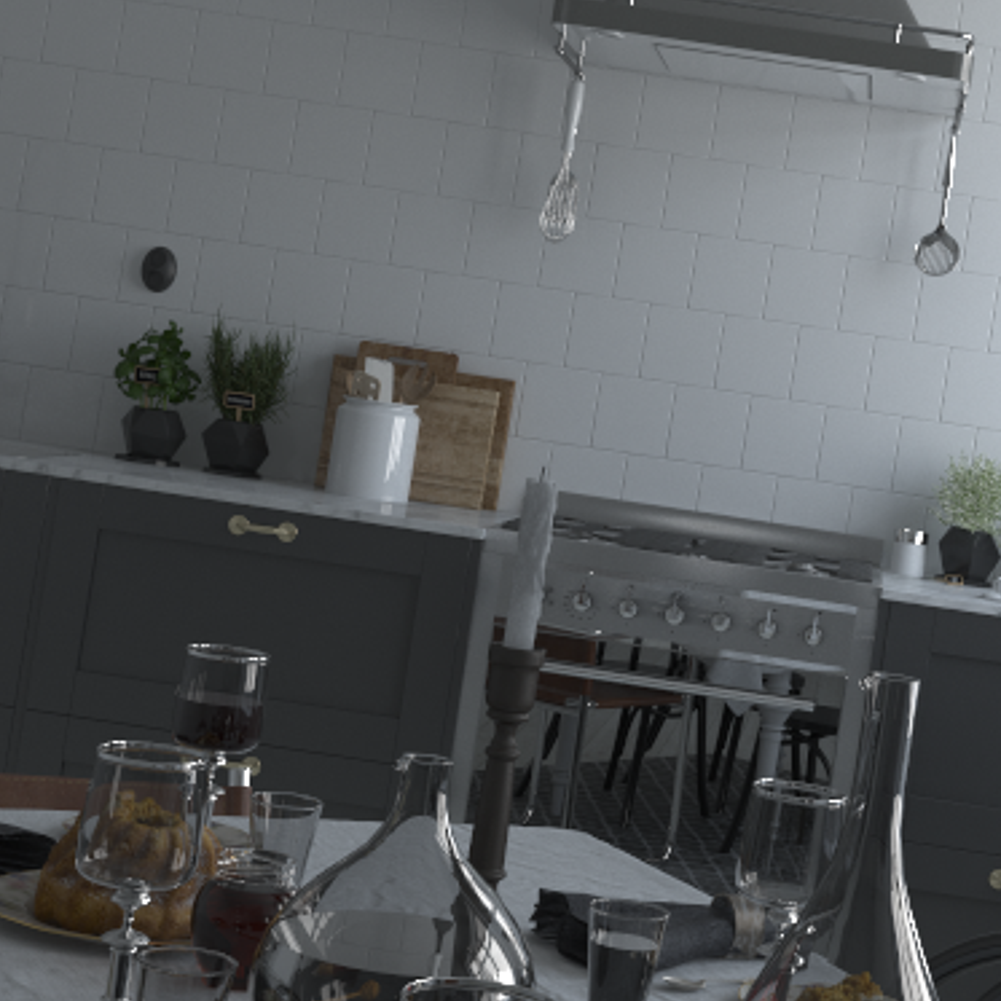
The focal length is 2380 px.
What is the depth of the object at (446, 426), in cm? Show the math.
Edge pixels: (324, 411), (508, 439)
True size ~ 40.8 cm
Size in pixels = sqrt((508 - 324)**2 + (439 - 411)**2) = 186 px
Distance = focal length * true size / size in pixels = 2380 * 40.8 / 186 = 522.1 cm
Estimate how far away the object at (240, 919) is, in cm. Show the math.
Edge pixels: (287, 867), (234, 984)
True size ~ 10.3 cm
Size in pixels = sqrt((287 - 234)**2 + (984 - 867)**2) = 128 px
Distance = focal length * true size / size in pixels = 2380 * 10.3 / 128 = 191.5 cm
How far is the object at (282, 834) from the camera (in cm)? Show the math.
Edge pixels: (287, 791), (287, 887)
True size ~ 8.8 cm
Size in pixels = 887 - 791 = 96 px
Distance = focal length * true size / size in pixels = 2380 * 8.8 / 96 = 218.2 cm
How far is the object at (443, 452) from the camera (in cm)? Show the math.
Edge pixels: (325, 415), (506, 445)
True size ~ 40.0 cm
Size in pixels = sqrt((506 - 325)**2 + (445 - 415)**2) = 183 px
Distance = focal length * true size / size in pixels = 2380 * 40.0 / 183 = 520.2 cm
